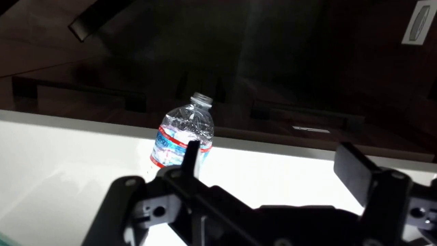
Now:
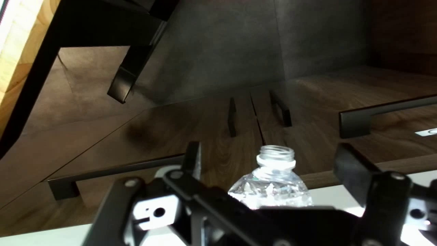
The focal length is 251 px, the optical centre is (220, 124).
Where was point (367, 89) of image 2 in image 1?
[287, 100]
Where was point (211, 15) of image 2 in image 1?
out of view
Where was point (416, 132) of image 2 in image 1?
[293, 126]
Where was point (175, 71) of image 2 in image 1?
[142, 32]
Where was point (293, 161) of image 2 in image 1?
[211, 104]
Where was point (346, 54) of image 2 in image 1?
[288, 73]
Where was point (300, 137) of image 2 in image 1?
[225, 110]
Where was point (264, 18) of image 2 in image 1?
[235, 18]
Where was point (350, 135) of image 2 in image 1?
[256, 117]
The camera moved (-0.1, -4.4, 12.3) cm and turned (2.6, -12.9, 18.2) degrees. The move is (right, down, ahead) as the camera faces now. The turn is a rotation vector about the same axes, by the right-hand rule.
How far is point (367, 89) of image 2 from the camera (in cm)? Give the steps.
Match in image 1: (287, 100)
Lens distortion: small
Without the rotation = (287, 100) rotated by (-2.6, 12.9, -18.2) degrees = (341, 79)
Parallax in x = 341 − 367 = -26 px
Pixels from centre = 341 − 220 = 121 px
Depth = (focal length × move right − pixels from centre × move ahead) / parallax = (251 × (-0.1) − 121 × 12.3) / (-26) = (-25.1 − 1488.3) / (-26) = -1513.4 / (-26) = 58.2 cm
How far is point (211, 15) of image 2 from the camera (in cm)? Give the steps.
Match in image 1: out of view, so can't triangulate
Depth ≈ 100.2 cm
